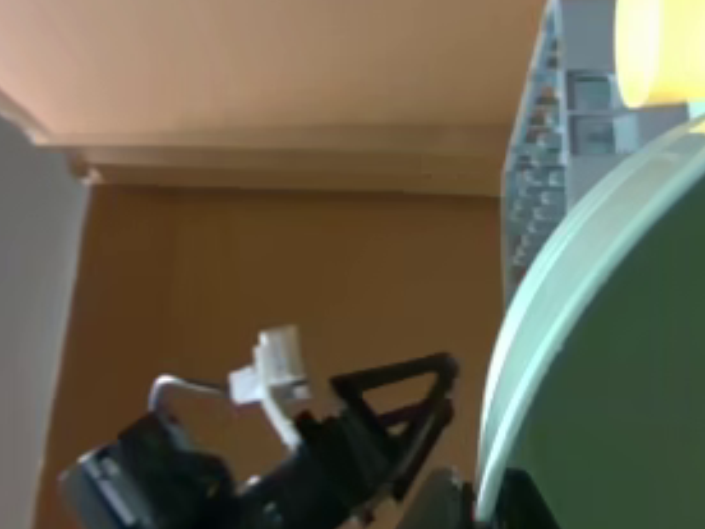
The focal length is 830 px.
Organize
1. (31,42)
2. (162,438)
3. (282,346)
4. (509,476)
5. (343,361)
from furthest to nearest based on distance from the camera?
1. (343,361)
2. (31,42)
3. (282,346)
4. (162,438)
5. (509,476)

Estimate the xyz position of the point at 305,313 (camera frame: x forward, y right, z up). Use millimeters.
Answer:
(1226, -62, -68)

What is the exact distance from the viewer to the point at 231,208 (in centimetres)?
127.7

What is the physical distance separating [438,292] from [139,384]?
1.432ft

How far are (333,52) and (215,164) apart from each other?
334 millimetres

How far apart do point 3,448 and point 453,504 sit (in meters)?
2.96

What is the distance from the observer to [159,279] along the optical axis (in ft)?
4.15

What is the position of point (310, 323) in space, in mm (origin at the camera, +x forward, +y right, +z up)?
(1223, -55, -82)

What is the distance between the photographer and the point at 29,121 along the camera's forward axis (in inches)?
46.78

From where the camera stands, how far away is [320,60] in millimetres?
1018

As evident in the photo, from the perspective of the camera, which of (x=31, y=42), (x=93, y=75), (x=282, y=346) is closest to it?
(x=282, y=346)

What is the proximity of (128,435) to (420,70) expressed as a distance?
2.167 ft

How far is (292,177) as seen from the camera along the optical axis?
1.25 m

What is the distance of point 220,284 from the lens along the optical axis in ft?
4.11

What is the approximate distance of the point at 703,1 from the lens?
31.9 cm

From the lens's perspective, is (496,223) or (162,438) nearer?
(162,438)

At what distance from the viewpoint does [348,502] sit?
50.2 centimetres

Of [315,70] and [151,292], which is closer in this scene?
[315,70]

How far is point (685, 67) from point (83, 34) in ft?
2.59

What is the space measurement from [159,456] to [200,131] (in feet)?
2.57

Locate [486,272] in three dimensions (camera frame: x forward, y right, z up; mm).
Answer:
(1203, 199, -11)

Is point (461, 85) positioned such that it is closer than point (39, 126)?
Yes

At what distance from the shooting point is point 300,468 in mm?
510
